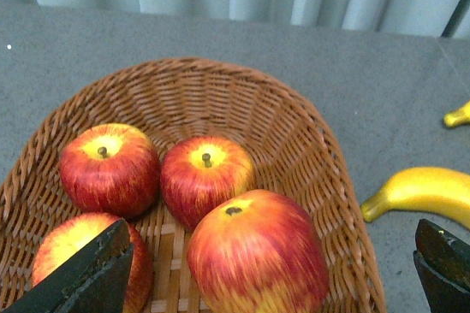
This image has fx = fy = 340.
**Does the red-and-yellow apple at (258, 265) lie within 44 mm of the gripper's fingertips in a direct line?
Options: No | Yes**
No

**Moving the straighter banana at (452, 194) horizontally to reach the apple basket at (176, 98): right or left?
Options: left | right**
left

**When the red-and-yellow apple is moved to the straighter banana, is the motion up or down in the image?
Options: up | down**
up

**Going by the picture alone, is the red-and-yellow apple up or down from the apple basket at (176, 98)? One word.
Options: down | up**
down

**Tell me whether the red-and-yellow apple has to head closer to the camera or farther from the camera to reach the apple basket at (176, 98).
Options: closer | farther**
farther

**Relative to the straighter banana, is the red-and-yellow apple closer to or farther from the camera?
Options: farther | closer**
closer

